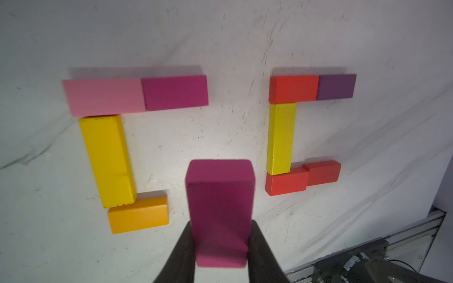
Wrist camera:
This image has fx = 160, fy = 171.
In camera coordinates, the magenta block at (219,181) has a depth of 63 millimeters.
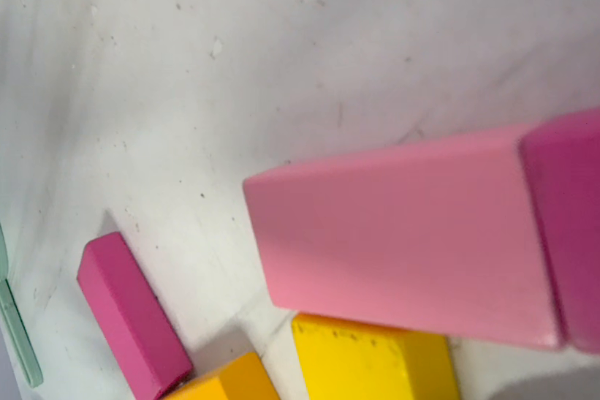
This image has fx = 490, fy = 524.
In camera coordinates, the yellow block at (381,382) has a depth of 94 millimeters.
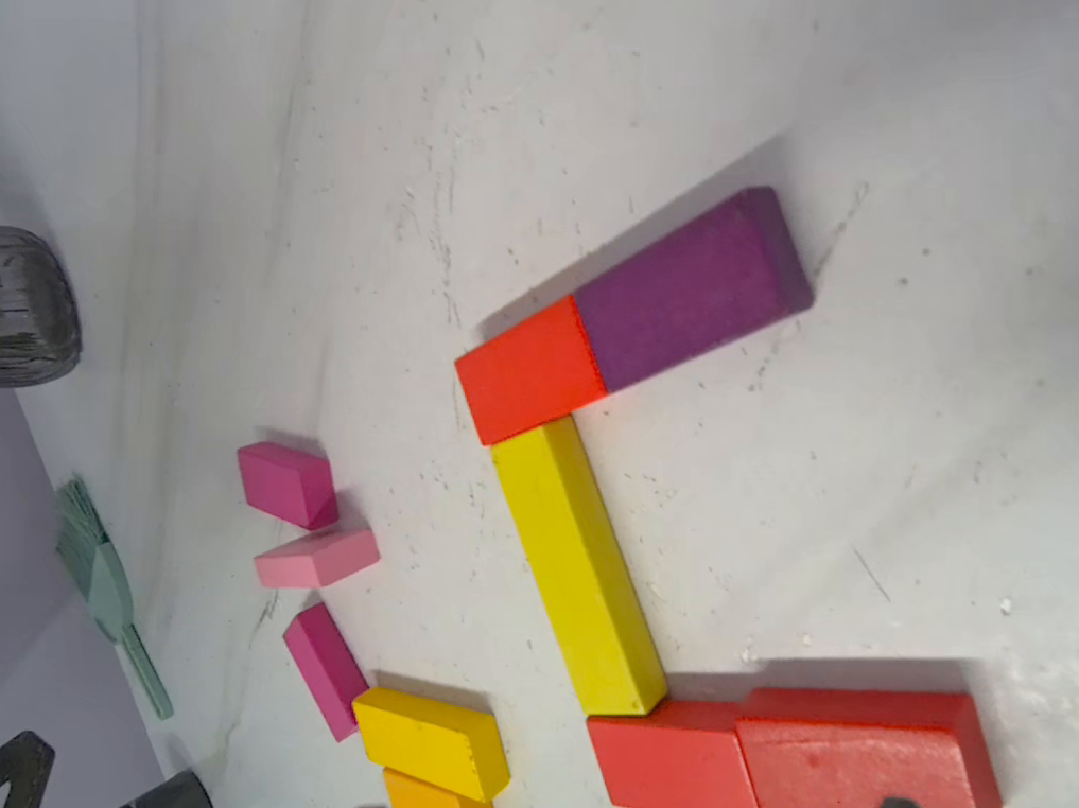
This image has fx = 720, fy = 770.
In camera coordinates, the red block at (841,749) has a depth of 179 millimeters.
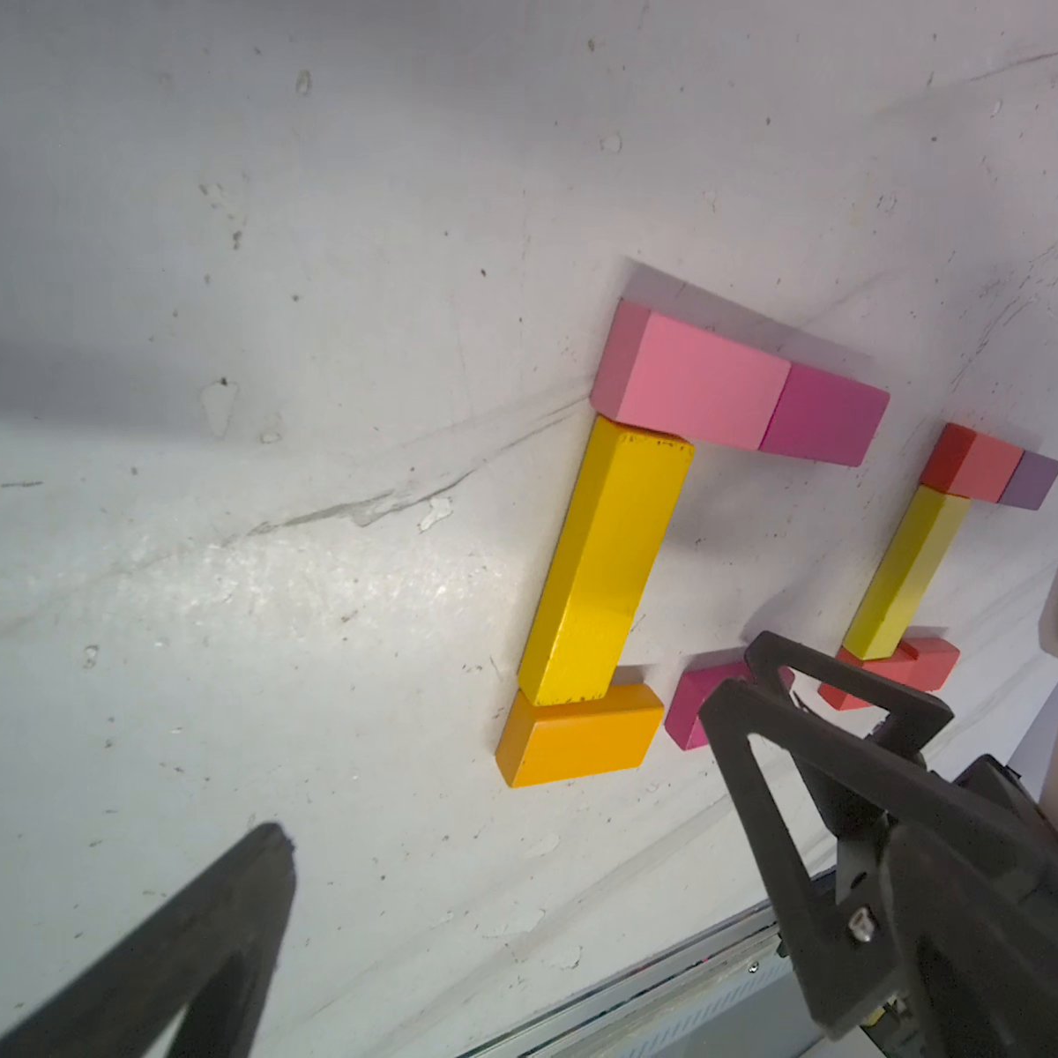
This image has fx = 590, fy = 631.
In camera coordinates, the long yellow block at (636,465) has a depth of 173 millimeters.
